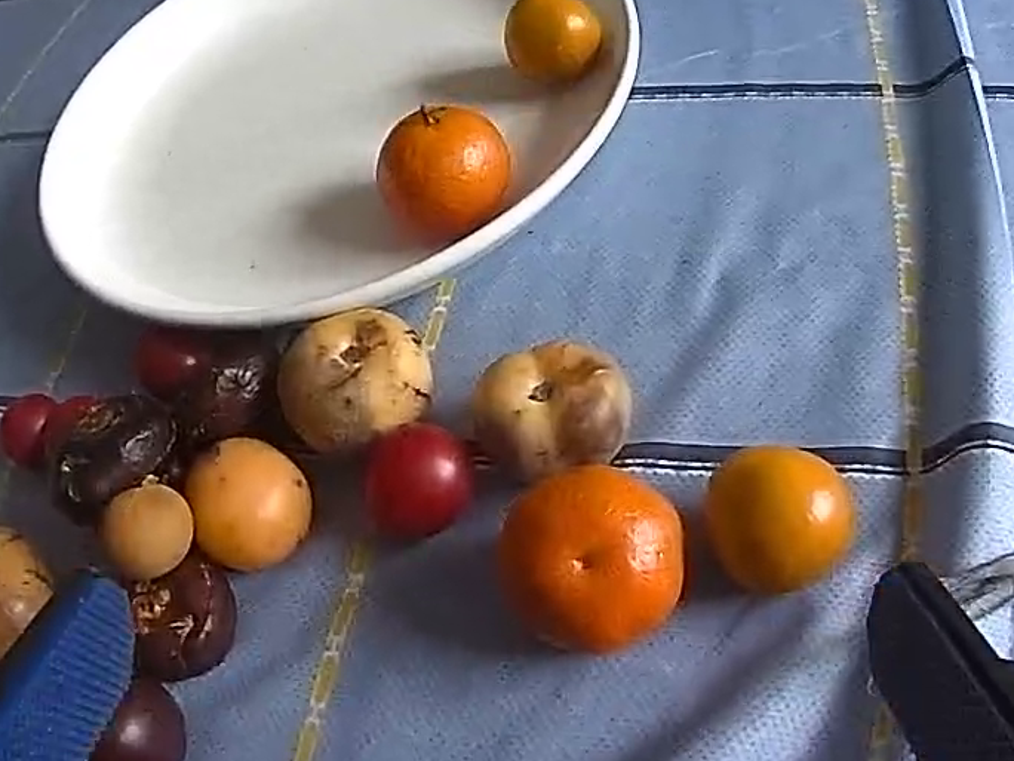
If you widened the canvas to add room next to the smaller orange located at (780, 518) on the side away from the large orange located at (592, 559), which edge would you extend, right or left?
Right

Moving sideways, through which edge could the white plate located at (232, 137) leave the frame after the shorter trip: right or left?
Left

